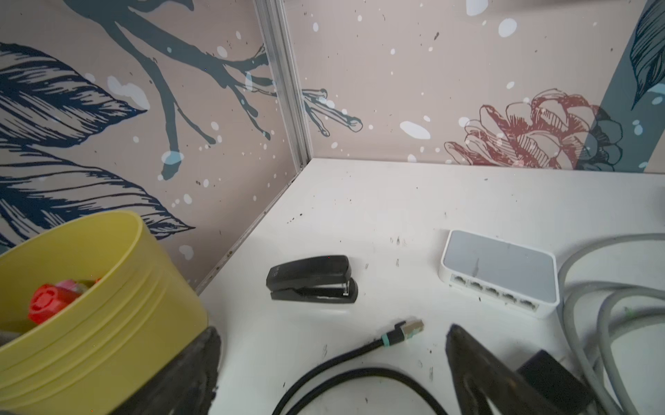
Judging by the image, how wide do you think the black stapler at pixel (x=315, y=280) is? Reply in plain English.
Somewhere near 1.9 inches.
What would the black stapler at pixel (x=315, y=280) measure tip to tip? Reply in plain English.
Looks like 4.0 inches.
